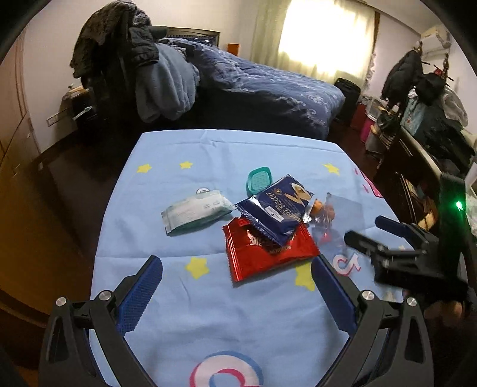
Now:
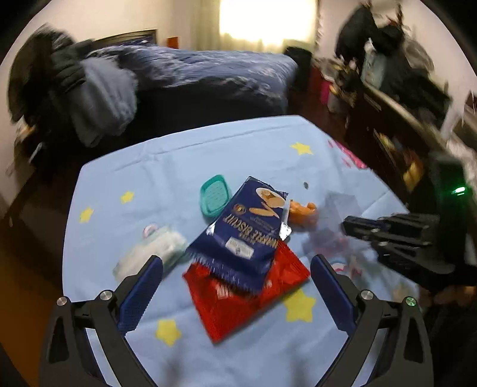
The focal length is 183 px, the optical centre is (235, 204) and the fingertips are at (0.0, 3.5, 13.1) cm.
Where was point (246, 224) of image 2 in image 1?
[281, 202]
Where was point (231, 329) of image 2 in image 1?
[250, 275]
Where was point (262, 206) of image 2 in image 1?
[294, 195]
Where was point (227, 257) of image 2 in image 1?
[263, 217]
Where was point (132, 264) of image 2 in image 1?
[185, 209]
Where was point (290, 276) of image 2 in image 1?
[305, 250]
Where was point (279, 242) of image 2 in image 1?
[301, 223]
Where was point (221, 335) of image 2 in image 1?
[241, 278]
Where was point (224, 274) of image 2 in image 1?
[260, 227]
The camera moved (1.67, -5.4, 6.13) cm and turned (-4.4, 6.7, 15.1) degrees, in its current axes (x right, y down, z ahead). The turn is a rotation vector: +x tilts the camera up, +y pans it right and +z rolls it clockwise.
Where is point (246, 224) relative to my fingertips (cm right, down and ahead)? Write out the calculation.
In image 1: (281, 202)
Lens distortion: small
With the camera's turn undone = (281, 202) rotated by (4.4, -6.7, -15.1) degrees = (255, 179)
Shift in y = 179 - 224 = -45 px
Pixels from centre = 179 - 204 = -25 px
Depth = (focal length * move down - pixels from centre * move ahead) / shift = (183 * (-5.4) - (-25) * 6.13) / (-45) = (-988.2 - (-153.25)) / (-45) = -834.95 / (-45) = 18.6 cm
Right of the camera = (x - centre x) * depth / focal length = (246 - 235) * 18.6 / 183 = 1.1 cm
Down from the camera = (y - centre y) * depth / focal length = (224 - 204) * 18.6 / 183 = 2.0 cm
From the fingertips = (right, down, depth) - fingertips = (1.1, 2.0, 18.6) - (0.0, 3.5, 13.1) = (1.1, -1.5, 5.5) cm
Between the fingers? no
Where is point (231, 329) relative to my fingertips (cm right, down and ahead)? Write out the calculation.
In image 1: (250, 275)
Lens distortion: too large to triangulate
Estimated depth ~ 13.6 cm
Right of the camera ~ -0.4 cm
Down from the camera ~ 11.2 cm
From the fingertips = (right, down, depth) - fingertips = (-0.4, 11.2, 13.6) - (0.0, 3.5, 13.1) = (-0.4, 7.7, 0.5) cm
Between the fingers? no
